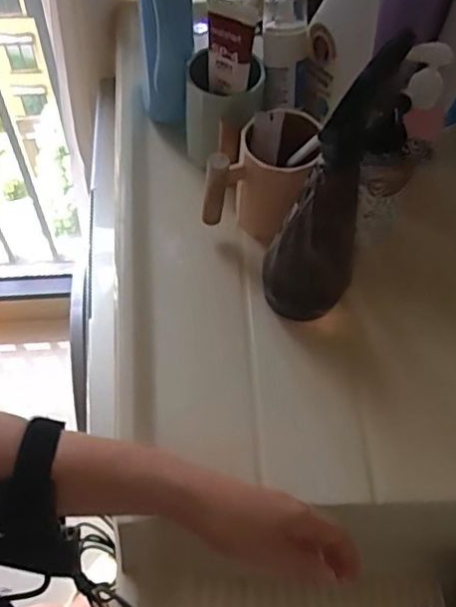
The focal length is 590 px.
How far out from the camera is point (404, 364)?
0.594 m

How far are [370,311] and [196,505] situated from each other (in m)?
0.319

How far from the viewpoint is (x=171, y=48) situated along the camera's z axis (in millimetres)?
649

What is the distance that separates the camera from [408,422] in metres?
0.568

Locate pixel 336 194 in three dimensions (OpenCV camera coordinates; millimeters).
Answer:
(82, -81, 474)

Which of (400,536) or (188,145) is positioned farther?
(188,145)

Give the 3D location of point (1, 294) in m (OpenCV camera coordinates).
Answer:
(-0.591, -0.020, 1.510)

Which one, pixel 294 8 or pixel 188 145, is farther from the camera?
pixel 188 145

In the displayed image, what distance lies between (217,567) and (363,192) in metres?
0.375

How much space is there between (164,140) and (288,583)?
508 mm

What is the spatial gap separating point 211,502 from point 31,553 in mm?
130

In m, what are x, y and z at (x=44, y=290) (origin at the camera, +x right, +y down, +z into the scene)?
(-0.482, -0.030, 1.524)

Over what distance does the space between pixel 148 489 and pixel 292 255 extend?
25.5cm

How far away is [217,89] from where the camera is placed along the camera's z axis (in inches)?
24.27

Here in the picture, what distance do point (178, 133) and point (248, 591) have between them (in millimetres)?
503

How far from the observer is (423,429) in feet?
1.853

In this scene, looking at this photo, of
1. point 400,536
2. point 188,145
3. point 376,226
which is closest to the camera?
point 400,536

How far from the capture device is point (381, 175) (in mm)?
554

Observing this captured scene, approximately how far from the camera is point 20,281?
1.521 metres

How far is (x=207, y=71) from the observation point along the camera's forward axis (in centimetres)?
61.2

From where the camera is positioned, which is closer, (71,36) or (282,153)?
(282,153)

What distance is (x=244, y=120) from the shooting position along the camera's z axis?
604 millimetres

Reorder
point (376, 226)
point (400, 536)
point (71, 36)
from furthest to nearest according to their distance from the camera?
point (71, 36) → point (376, 226) → point (400, 536)
